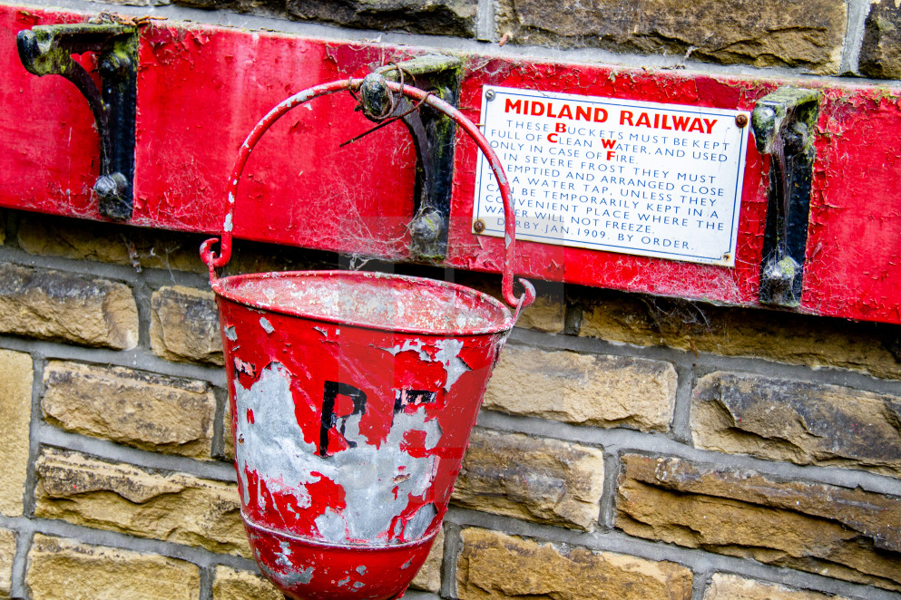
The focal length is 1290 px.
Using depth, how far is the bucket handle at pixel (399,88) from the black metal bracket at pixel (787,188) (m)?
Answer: About 0.382 metres.
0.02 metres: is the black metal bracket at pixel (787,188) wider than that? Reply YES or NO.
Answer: YES.
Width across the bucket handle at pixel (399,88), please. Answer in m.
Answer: About 0.251 metres.
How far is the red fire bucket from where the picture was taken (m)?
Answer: About 1.136 metres.
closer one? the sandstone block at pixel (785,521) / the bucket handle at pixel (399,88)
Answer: The bucket handle.
